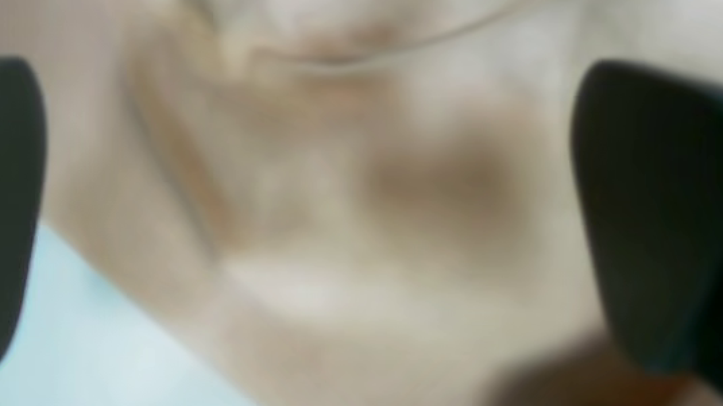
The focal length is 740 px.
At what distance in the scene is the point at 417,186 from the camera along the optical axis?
0.604 ft

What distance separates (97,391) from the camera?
0.637 ft

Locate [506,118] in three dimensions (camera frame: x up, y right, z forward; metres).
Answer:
(0.021, 0.035, 0.183)

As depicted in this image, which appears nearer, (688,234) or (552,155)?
(688,234)

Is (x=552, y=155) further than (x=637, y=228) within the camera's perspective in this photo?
Yes

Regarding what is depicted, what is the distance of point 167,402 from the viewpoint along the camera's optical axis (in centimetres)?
19.4

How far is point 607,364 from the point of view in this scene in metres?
0.19

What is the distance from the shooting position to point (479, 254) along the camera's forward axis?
0.18m

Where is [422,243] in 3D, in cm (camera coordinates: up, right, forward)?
(-1.0, 1.5, 18.6)

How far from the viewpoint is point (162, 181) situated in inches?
7.63

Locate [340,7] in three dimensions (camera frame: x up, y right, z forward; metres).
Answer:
(0.053, -0.006, 0.196)

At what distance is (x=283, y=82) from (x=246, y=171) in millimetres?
26

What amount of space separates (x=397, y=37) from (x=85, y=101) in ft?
0.28

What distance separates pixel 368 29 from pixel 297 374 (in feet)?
0.30

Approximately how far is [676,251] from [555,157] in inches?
4.07

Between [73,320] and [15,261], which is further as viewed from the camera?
[73,320]

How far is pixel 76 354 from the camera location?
0.20m

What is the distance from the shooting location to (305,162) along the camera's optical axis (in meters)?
0.18

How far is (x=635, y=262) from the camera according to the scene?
3.46 inches

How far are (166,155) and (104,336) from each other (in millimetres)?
51

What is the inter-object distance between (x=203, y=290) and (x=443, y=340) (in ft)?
0.20
